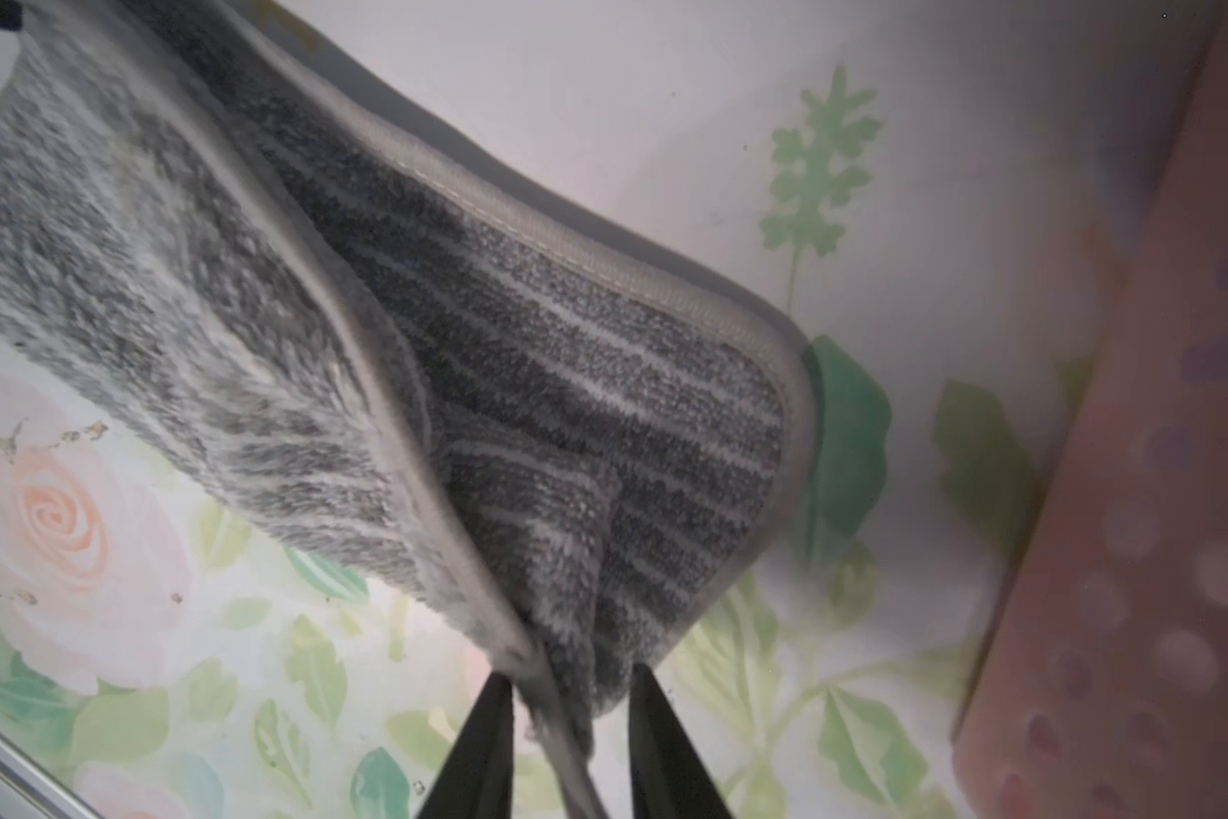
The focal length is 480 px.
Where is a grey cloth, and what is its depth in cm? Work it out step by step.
Position in the image: (120, 226)
Endpoints: (7, 87), (729, 583)
Span in pixels = √((729 - 7)² + (583 - 87)²) = 876 px
True span ≈ 21.1 cm
Distance from the camera = focal length × true span / span in pixels = 480 × 21.1 / 876 = 11.6 cm
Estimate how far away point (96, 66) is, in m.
0.104
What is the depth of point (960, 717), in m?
0.123
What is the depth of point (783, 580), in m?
0.125
